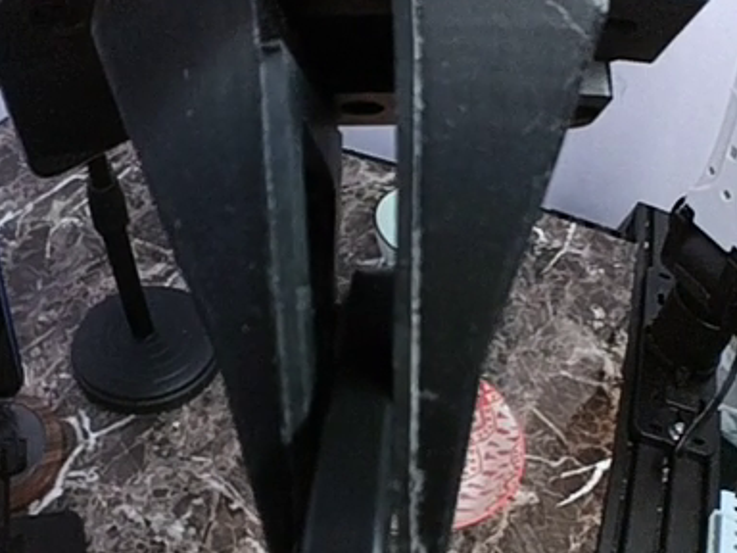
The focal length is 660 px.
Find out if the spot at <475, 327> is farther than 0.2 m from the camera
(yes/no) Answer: no
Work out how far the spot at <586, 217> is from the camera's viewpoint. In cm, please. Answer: roughly 70.4 cm
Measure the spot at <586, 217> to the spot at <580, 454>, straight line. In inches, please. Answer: roughly 13.6 in
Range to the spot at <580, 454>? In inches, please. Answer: roughly 16.9 in
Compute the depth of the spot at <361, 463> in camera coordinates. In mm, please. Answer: roughly 68 mm
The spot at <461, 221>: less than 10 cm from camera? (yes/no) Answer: yes
